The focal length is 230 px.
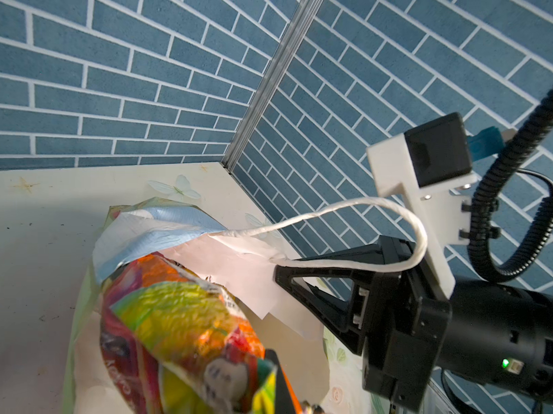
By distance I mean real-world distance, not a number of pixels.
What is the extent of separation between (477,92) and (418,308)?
52.2 cm

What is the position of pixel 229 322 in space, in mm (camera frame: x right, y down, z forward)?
(-18, 41, 84)

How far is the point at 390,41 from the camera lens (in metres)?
0.530

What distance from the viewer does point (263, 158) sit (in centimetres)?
72.5

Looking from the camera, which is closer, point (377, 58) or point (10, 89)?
point (10, 89)

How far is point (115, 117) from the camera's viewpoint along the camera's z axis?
0.414m

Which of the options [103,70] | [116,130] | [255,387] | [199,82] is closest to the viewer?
[255,387]

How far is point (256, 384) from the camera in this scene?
6.9 centimetres

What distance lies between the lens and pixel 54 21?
28.6 centimetres

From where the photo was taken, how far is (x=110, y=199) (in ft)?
1.305

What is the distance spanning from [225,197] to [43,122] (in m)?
0.357

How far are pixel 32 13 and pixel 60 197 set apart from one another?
219 millimetres

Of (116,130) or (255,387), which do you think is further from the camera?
(116,130)

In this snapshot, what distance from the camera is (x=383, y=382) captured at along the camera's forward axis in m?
0.128

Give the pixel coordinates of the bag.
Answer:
[161, 230]

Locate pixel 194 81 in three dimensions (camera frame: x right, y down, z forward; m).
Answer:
(-0.174, -0.240, 0.489)

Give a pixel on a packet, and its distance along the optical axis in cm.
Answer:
[182,323], 8.3 cm

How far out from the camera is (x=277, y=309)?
0.606 ft

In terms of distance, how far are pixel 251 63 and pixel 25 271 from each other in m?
0.559
